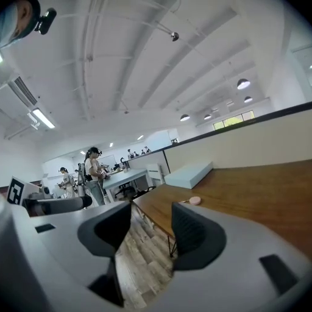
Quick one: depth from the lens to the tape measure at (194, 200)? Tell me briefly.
About 0.38 metres from the camera.

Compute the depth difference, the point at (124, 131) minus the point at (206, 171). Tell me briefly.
Roughly 3.45 metres farther from the camera.

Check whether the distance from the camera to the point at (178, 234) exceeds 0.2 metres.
No.

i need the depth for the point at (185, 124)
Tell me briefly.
Its depth is about 5.66 metres.

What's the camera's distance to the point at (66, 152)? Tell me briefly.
The point at (66, 152) sits about 2.85 metres away.

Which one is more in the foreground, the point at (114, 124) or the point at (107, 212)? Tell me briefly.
Going with the point at (107, 212).

